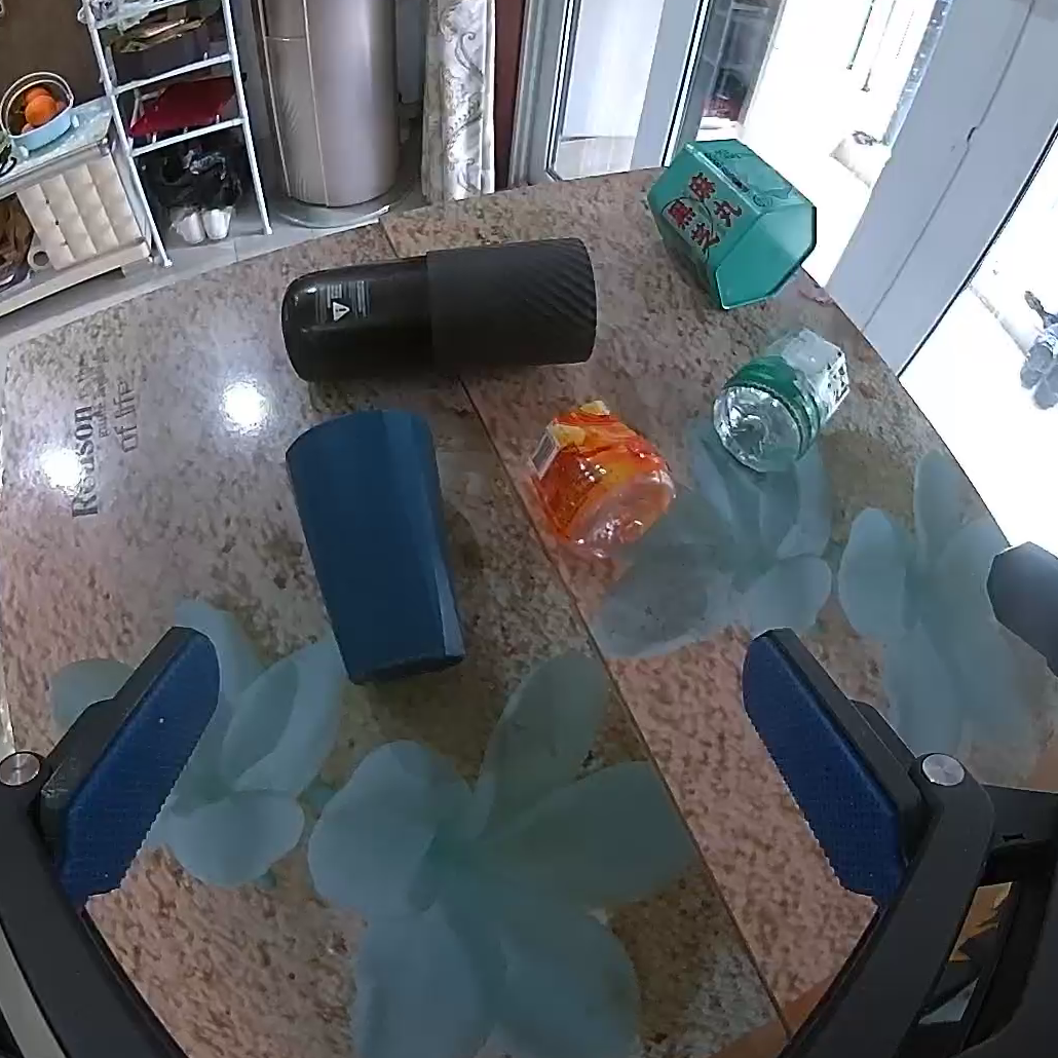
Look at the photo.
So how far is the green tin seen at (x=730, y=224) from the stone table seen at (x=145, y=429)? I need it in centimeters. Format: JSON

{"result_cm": 40.3}

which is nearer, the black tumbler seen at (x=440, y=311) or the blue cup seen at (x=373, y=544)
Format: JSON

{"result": "blue cup"}

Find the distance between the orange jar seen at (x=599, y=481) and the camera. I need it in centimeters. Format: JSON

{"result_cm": 28.4}

